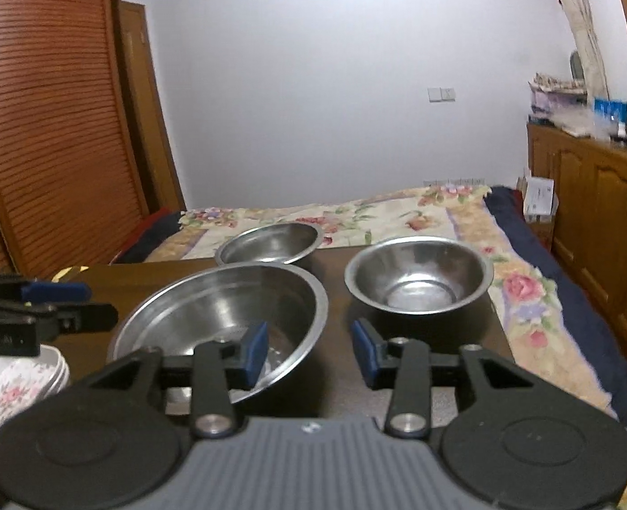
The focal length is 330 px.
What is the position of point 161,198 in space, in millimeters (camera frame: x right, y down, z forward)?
(-746, -272, 1491)

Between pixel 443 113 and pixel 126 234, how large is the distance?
1963 mm

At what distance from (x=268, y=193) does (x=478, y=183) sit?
1.52m

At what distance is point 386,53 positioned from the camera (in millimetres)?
1796

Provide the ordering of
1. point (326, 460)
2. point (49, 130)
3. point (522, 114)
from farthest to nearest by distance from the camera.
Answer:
point (522, 114)
point (49, 130)
point (326, 460)

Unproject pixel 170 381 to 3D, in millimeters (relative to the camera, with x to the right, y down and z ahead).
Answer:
(-43, 38, 88)

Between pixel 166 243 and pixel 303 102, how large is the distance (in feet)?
4.41

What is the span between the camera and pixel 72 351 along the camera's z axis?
1.031ft

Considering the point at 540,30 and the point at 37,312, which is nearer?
the point at 37,312

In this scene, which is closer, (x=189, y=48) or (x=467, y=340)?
(x=467, y=340)

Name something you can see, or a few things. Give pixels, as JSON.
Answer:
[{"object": "white floral dish", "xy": [11, 392]}]

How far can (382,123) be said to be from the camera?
2018 mm

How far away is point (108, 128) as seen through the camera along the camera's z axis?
3.754 feet

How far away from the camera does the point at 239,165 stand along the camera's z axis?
2342mm

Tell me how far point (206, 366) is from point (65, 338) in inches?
15.95

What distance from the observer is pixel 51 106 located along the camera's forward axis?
825mm

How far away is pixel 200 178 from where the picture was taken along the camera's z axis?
2.45m

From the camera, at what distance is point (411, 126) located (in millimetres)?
1990
